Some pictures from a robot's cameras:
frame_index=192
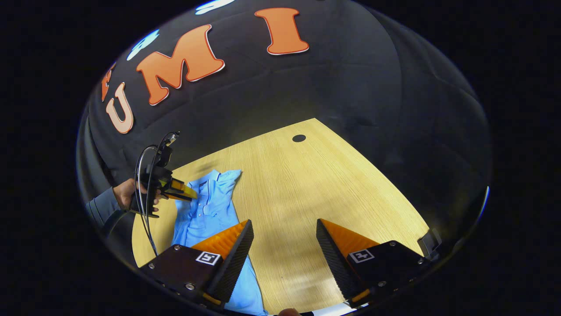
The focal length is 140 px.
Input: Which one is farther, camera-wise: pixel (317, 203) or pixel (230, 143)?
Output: Pixel (230, 143).
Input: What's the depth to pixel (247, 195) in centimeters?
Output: 36.6 centimeters.
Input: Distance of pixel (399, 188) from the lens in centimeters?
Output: 61.3 centimeters.
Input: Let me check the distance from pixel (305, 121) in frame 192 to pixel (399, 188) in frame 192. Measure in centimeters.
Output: 71.9 centimeters.
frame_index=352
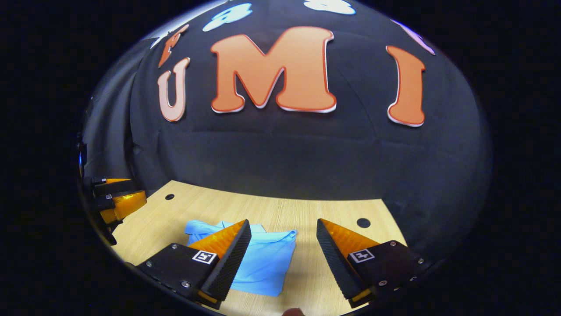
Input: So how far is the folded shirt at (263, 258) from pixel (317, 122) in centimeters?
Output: 41.1 centimeters.
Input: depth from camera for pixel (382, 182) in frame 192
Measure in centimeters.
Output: 28.1 centimeters.
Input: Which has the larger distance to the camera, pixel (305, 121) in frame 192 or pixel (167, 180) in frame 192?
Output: Pixel (305, 121) in frame 192.
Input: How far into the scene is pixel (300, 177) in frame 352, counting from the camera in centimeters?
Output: 45.7 centimeters.
